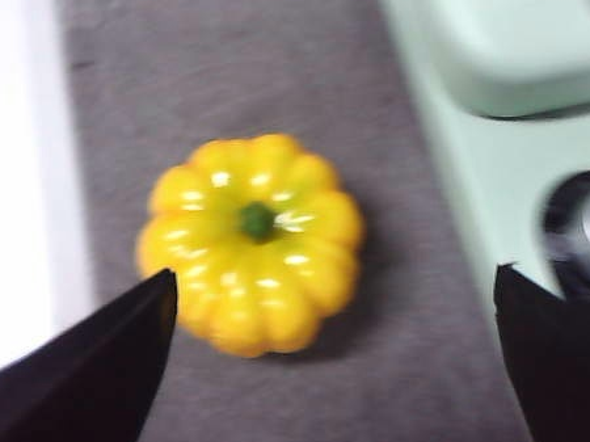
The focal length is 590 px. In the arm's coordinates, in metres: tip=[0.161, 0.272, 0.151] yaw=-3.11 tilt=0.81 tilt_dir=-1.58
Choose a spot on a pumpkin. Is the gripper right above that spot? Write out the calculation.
Pumpkin: at (253, 240)
Spot straight below the gripper: (319, 352)
Error right in the image ≈ -0.025 m
Error up in the image ≈ 0.032 m
Image right, in the arm's axes = (cos(yaw), sin(yaw)) = (cos(-3.11), sin(-3.11)) = (-1.000, -0.032)
Image up, in the arm's axes = (-sin(yaw), cos(yaw)) = (0.032, -1.000)
Move = error right × image right + error up × image up = -0.025 × (-1.000, -0.032) + 0.032 × (0.032, -1.000) = (0.026, -0.031) m
Goal = tip + move = (0.161, 0.272) + (0.026, -0.031) = (0.187, 0.241) m
Distance to move = √(0.026² + (-0.031)²) = 0.040 m
Lined up (within 0.02 m)? 0.040 ≥ 0.02, so no
